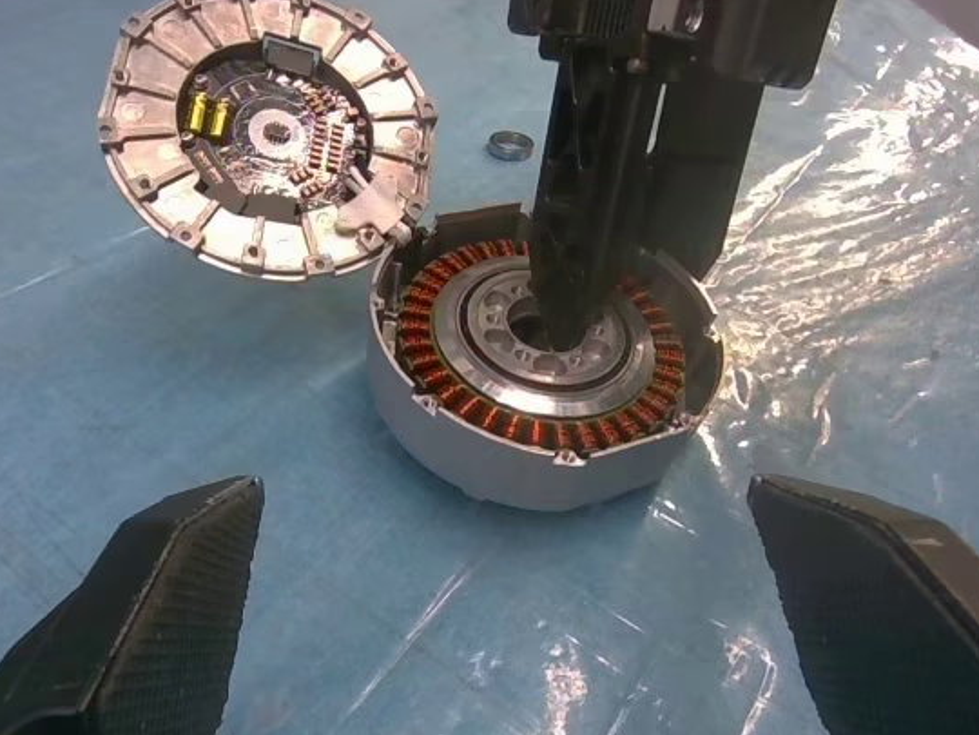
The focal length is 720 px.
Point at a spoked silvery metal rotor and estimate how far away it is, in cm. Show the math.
Location: (265, 126)
Endpoints: (98, 115), (430, 152)
Span in the image = sqrt((430 - 98)^2 + (152 - 115)^2) = 334 px
Actual span ≈ 8.5 cm
Depth = focal length * actual span / span in the image = 720 * 8.5 / 334 = 18.3 cm
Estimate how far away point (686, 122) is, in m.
0.17
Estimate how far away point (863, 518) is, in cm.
7.8
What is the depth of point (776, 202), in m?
0.29
